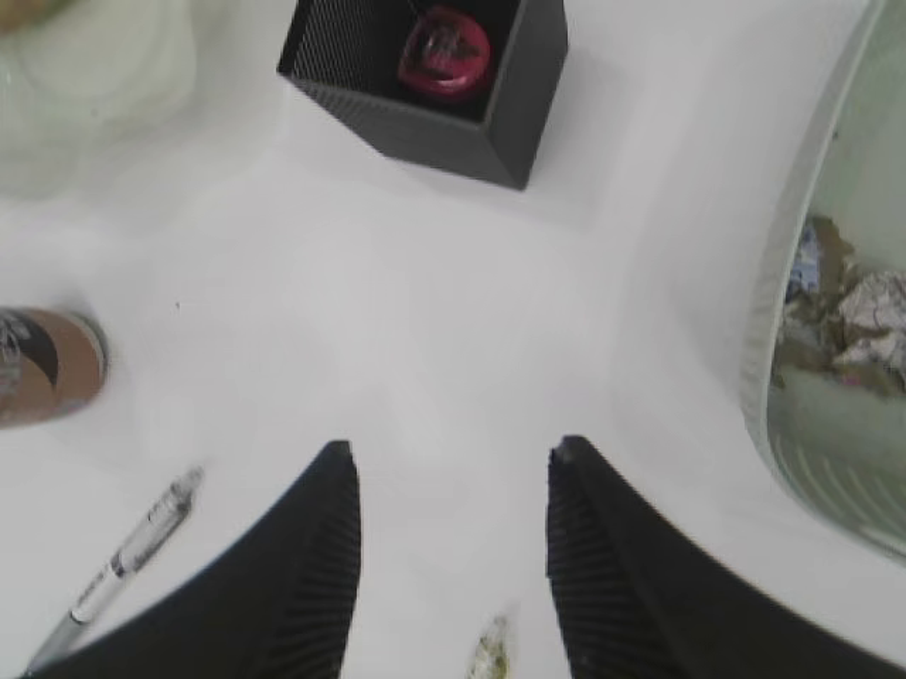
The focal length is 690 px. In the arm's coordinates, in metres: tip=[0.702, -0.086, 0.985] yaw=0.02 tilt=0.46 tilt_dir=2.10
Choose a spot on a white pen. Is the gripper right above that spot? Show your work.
White pen: pixel (171, 509)
Where the gripper would land: (542, 356)
Gap right in the picture: about -0.177 m
Gap up in the picture: about -0.074 m
Picture right, in the arm's axes = (cos(yaw), sin(yaw)) = (cos(0.02), sin(0.02)) = (1.000, 0.020)
Picture up, in the arm's axes = (-sin(yaw), cos(yaw)) = (-0.020, 1.000)
Move = gap right * picture right + gap up * picture up = -0.177 * (1.000, 0.020) + (-0.074) * (-0.020, 1.000) = (-0.176, -0.078) m
New position = tip + move = (0.702, -0.086) + (-0.176, -0.078) = (0.526, -0.164) m
Distance to move = sqrt((-0.176)^2 + (-0.078)^2) = 0.193 m
Lined up (within 0.02 m)? 0.193 >= 0.02, so no
